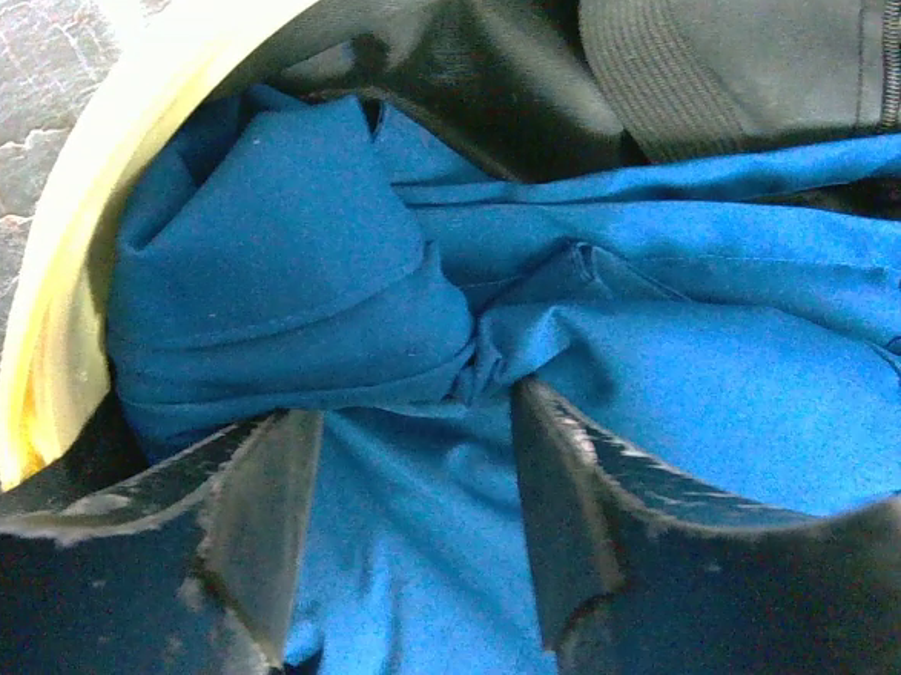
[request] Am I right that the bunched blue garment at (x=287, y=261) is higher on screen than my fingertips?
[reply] yes
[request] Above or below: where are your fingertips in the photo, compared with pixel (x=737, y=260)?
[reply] below
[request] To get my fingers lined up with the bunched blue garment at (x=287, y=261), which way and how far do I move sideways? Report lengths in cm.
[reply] left 1.9 cm
